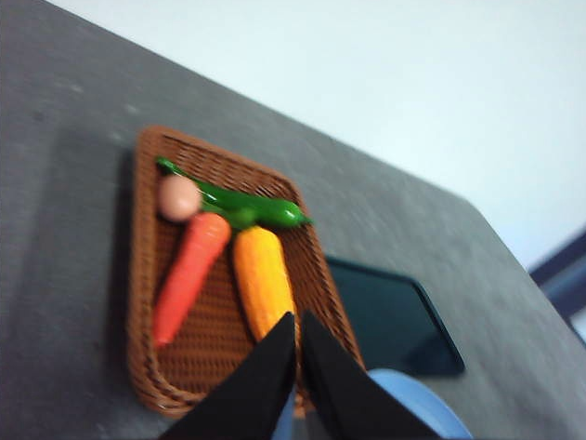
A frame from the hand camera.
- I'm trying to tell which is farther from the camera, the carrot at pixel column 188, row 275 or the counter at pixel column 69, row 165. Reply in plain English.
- The counter is the more distant one.
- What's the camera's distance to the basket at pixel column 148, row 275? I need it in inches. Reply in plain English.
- Maybe 11.7 inches.
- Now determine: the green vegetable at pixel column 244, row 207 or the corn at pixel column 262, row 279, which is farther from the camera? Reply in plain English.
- Farther: the green vegetable
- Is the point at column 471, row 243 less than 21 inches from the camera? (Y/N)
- N.
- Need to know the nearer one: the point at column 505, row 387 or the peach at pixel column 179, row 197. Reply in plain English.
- The peach at pixel column 179, row 197, by the look of it.
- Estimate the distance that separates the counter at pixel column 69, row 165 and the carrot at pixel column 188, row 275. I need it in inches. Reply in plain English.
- That's roughly 7.0 inches.
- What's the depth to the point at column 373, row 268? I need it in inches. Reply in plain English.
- About 24.3 inches from the camera.
